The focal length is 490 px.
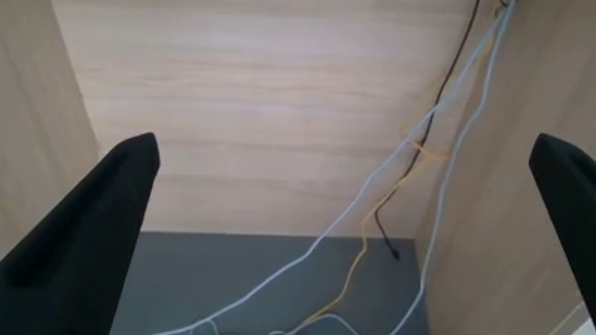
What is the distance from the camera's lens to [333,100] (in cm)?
92.8

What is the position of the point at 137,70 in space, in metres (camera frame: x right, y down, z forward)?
(-0.283, -0.169, 0.877)

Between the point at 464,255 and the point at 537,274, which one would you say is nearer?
the point at 537,274

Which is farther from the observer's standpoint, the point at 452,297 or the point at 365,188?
the point at 365,188

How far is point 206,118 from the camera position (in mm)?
957

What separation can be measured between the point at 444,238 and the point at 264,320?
0.43m

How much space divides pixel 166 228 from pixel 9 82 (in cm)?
58.8

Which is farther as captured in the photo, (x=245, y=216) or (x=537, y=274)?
(x=245, y=216)

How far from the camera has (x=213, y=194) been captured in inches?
43.94

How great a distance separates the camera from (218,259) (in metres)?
1.17

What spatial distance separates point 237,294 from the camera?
1121 mm

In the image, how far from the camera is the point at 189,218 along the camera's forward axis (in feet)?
3.87

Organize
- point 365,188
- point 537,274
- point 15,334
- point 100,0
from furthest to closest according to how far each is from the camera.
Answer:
point 365,188 → point 100,0 → point 537,274 → point 15,334

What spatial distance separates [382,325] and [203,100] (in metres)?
0.63

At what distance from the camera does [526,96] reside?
2.336ft

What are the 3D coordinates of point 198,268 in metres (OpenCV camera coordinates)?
(-0.231, 0.243, 1.156)

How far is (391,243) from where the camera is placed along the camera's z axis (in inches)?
47.92

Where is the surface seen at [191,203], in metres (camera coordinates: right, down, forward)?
(-0.245, 0.087, 1.142)

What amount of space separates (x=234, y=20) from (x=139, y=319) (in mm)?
680

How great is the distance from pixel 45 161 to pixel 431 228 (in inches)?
31.18

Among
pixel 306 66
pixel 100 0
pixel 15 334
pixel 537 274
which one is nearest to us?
pixel 15 334

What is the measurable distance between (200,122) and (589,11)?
0.68 meters

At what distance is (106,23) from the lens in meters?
0.81
